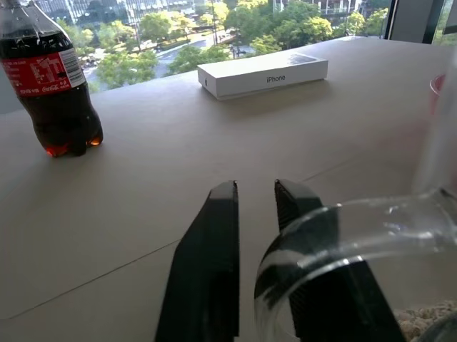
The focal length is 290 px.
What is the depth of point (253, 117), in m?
0.333
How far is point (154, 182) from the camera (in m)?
0.235
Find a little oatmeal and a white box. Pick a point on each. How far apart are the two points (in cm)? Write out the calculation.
Little oatmeal: pixel (428, 321), depth ≈ 12.1 cm
White box: pixel (262, 71), depth ≈ 39.3 cm
Gap across the image ≈ 20.0 cm
Depth gap = 39.3 - 12.1 = 27.2 cm
Total distance = √(gap across the image² + depth gap²) = √(20.0² + 27.2²) = 33.8 cm
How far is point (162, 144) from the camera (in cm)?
29.4
